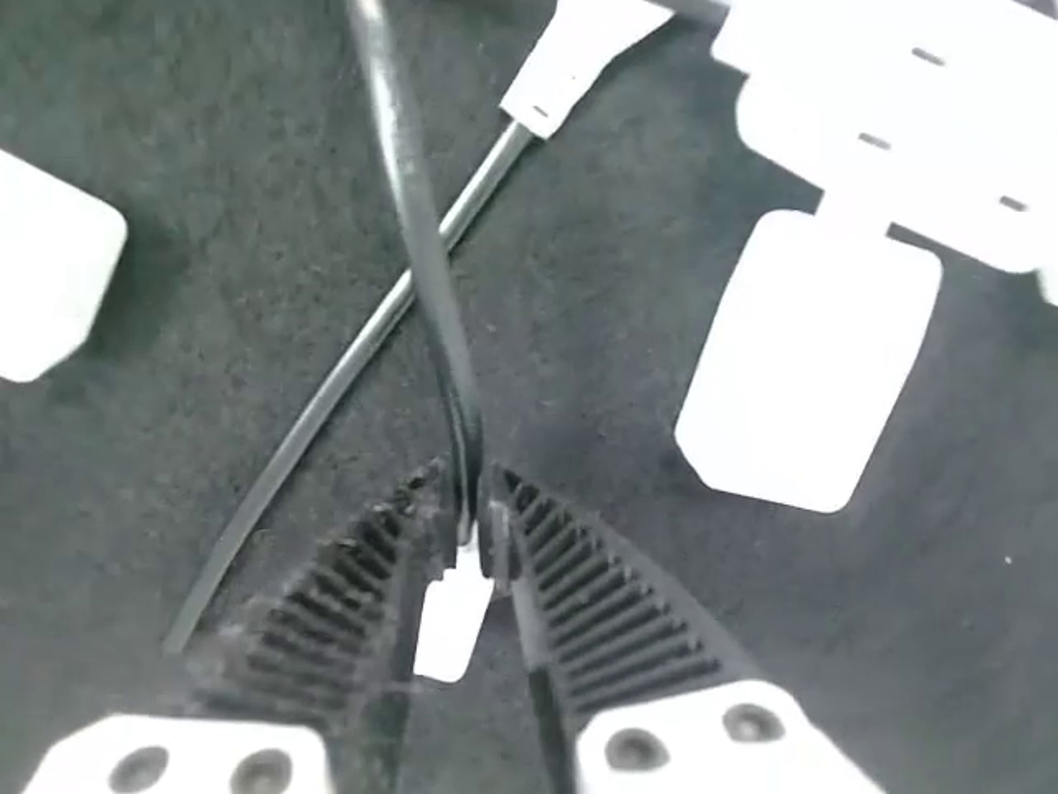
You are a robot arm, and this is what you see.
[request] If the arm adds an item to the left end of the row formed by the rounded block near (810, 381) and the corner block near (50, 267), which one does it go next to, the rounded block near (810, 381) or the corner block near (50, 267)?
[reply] The corner block.
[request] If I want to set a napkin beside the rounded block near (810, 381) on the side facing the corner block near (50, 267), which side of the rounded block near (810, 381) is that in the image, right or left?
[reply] Left.
